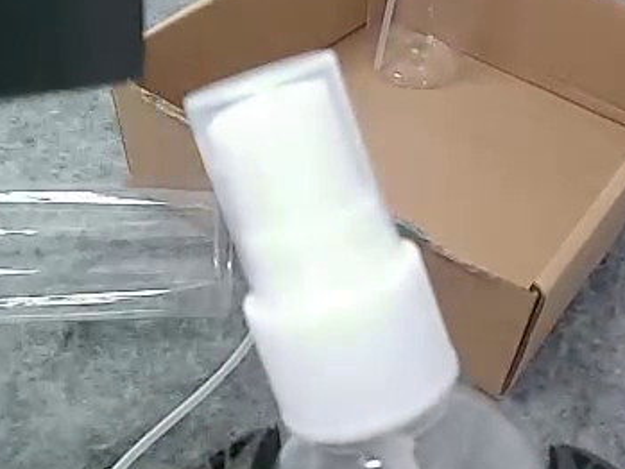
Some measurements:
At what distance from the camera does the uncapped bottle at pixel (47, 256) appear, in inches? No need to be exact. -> roughly 11in
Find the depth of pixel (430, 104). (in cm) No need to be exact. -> roughly 34cm
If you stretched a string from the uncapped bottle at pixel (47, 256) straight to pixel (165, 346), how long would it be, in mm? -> roughly 53mm
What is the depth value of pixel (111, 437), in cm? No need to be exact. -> roughly 24cm
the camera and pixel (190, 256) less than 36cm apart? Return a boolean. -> true
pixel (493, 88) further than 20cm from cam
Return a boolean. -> true
